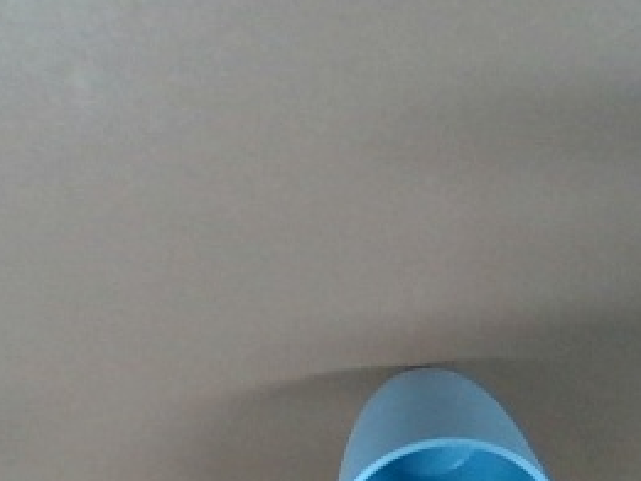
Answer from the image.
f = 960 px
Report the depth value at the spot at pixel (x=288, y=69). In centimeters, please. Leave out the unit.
38.2
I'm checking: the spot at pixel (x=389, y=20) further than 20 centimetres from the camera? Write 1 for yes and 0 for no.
1
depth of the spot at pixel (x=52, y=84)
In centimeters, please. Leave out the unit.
38.3
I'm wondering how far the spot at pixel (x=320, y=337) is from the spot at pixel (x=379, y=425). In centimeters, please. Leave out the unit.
6.4
